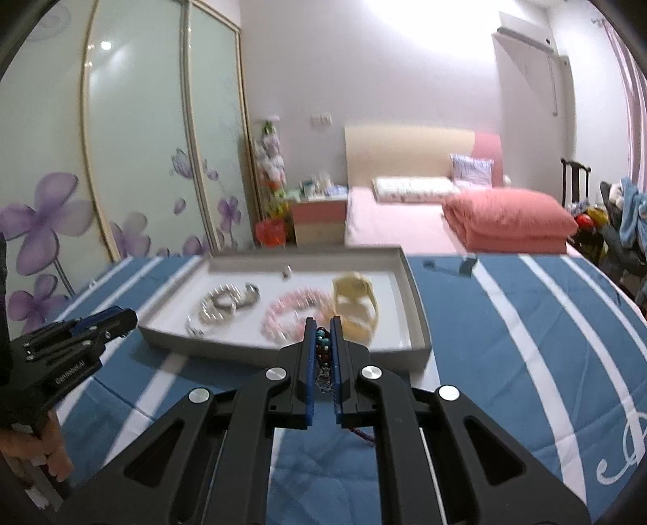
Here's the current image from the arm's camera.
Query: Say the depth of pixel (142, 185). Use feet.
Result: 3.2 ft
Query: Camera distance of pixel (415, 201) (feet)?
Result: 5.5 ft
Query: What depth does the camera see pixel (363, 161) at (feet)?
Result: 6.6 ft
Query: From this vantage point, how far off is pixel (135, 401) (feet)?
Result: 0.6 ft
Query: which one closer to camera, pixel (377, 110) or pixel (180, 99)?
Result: Pixel (180, 99)
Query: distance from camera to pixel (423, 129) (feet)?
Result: 5.9 ft
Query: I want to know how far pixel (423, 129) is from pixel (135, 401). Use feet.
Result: 7.6 ft
